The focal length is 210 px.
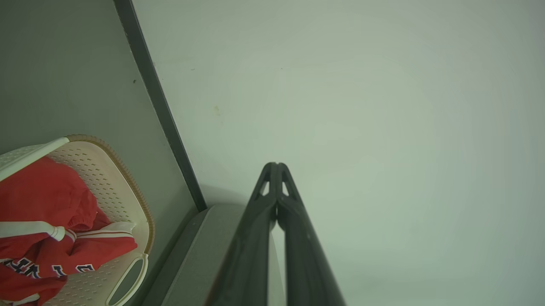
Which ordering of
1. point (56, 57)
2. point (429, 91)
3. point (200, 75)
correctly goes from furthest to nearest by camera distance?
point (200, 75)
point (429, 91)
point (56, 57)

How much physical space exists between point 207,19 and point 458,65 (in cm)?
57.0

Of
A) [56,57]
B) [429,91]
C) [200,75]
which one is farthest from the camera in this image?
[200,75]

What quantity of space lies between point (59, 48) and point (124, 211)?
1.032 feet

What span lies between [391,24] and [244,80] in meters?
0.335

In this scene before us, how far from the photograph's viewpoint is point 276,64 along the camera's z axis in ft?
1.562

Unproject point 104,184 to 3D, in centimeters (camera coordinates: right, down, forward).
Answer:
(-29.6, 4.0, 34.9)

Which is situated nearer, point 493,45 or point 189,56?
point 493,45

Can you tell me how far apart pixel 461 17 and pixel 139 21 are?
0.723 metres

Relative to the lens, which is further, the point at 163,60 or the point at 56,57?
the point at 163,60

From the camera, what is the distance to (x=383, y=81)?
45.1 cm

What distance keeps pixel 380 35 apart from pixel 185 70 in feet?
1.583

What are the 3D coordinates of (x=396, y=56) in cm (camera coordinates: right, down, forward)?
(25.8, -22.2, 42.3)

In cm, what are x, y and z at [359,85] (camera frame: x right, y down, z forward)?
(19.5, -17.4, 46.2)

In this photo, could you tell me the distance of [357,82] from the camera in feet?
1.512

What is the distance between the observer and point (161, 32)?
516 mm

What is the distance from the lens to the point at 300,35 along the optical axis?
43.8 cm

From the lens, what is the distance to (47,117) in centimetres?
32.9

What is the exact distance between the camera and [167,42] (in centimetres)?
52.7

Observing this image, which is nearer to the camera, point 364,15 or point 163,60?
point 364,15

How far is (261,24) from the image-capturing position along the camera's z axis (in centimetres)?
44.5

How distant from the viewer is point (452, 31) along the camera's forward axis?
388 millimetres

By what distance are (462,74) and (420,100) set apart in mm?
91
